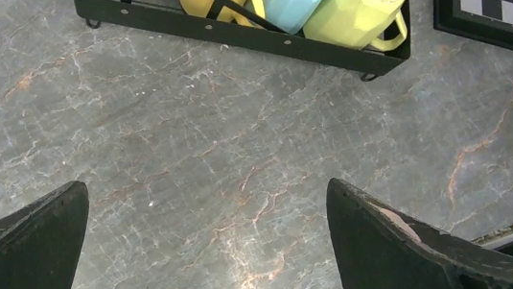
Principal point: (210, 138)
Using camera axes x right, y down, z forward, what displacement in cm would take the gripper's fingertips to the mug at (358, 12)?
[16.0, -15.4, 29.4]
